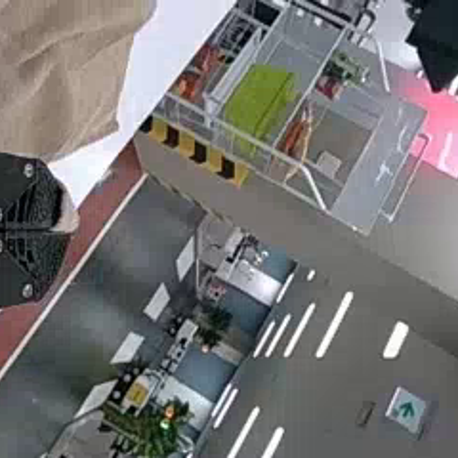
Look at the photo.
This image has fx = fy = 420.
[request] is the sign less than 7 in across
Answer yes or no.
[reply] no
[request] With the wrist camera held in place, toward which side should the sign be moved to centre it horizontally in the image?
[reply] left
